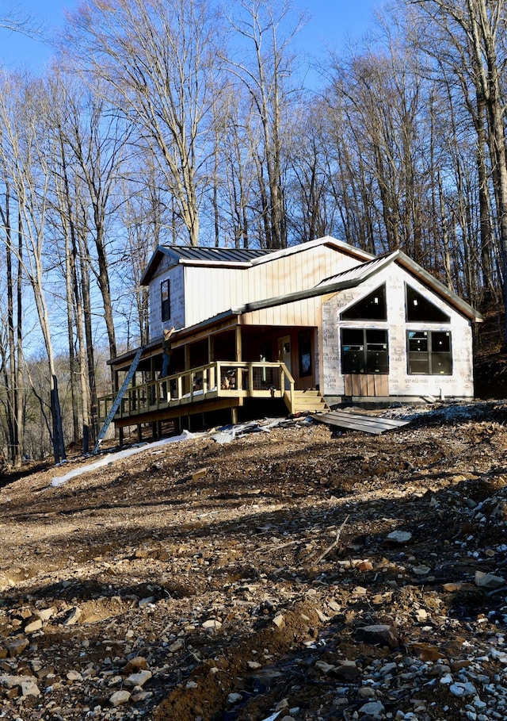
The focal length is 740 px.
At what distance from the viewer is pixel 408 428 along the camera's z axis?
15.7 meters

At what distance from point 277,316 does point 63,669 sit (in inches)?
698

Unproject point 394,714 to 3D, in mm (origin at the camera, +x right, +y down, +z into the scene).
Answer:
(697, 1752, 3652)

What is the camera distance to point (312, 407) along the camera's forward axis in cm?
2098

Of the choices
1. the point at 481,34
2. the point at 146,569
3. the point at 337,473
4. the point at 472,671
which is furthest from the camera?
the point at 481,34

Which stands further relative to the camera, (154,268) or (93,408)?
(93,408)

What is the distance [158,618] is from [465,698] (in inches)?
104

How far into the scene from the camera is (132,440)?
30641 millimetres

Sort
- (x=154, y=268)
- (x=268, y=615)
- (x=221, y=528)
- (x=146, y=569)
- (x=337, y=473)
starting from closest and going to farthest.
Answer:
(x=268, y=615) < (x=146, y=569) < (x=221, y=528) < (x=337, y=473) < (x=154, y=268)

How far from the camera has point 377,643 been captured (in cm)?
444

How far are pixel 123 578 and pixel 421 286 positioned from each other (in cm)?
1808

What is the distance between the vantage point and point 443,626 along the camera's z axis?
471 cm

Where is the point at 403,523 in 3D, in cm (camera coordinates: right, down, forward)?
(154, 167, 757)

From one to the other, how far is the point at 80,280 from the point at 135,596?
33.6 meters

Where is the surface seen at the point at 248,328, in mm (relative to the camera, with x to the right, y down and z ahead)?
(-170, -1045, 24281)

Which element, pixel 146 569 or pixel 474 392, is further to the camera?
pixel 474 392

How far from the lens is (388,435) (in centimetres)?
1520

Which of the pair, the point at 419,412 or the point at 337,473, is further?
the point at 419,412

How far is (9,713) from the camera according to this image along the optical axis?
4.18m

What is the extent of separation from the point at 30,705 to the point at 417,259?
101 ft

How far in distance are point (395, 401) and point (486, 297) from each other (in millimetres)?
15042

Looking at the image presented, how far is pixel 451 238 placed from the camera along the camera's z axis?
35344 millimetres

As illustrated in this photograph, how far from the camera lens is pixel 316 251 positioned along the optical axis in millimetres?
26312
